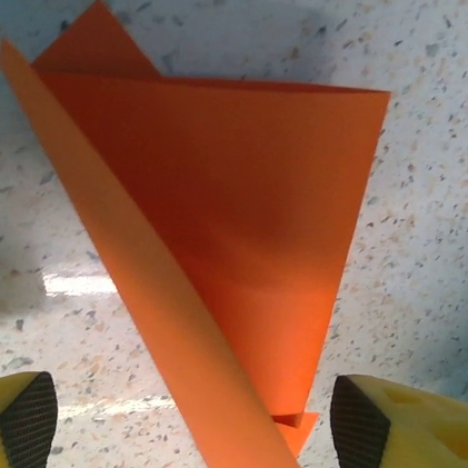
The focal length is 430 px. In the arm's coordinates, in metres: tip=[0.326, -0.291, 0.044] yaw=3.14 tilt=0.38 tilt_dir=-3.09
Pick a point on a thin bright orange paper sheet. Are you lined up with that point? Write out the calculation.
Thin bright orange paper sheet: at (215, 190)
Going straight down, the gripper lands at: (150, 311)
Gap right in the image ~ 0.013 m
Gap up in the image ~ 0.038 m
Image right, in the arm's axes = (cos(yaw), sin(yaw)) = (cos(3.14), sin(3.14)) = (-1.000, 0.002)
Image up, in the arm's axes = (-sin(yaw), cos(yaw)) = (-0.002, -1.000)
Move = gap right * image right + gap up * image up = 0.013 * (-1.000, 0.002) + 0.038 * (-0.002, -1.000) = (-0.013, -0.038) m
New position = tip + move = (0.326, -0.291) + (-0.013, -0.038) = (0.313, -0.329) m
Length of the move = sqrt((-0.013)**2 + (-0.038)**2) = 0.040 m
Lined up (within 0.02 m)? 0.040 >= 0.02, so no
